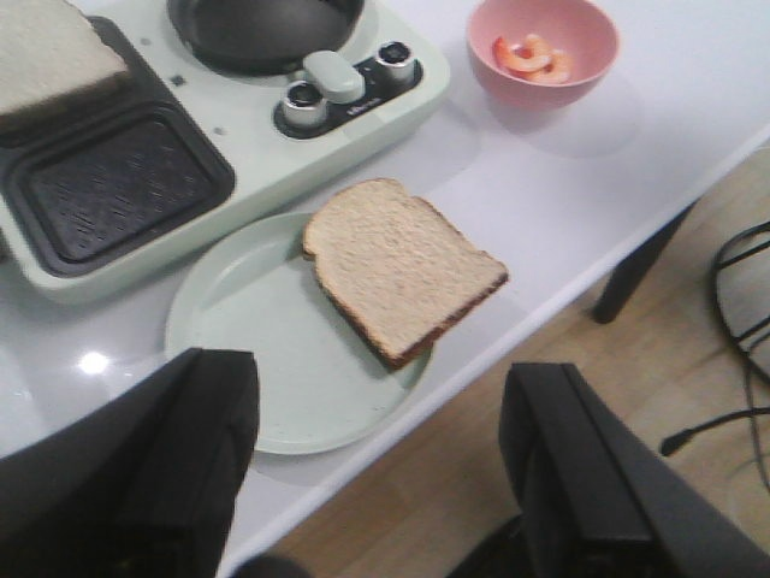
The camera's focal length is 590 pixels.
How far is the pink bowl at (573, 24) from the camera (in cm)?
51.7
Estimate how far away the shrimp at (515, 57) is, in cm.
56.7
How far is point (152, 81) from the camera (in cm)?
46.0
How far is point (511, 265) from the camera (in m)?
0.464
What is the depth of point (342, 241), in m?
0.432
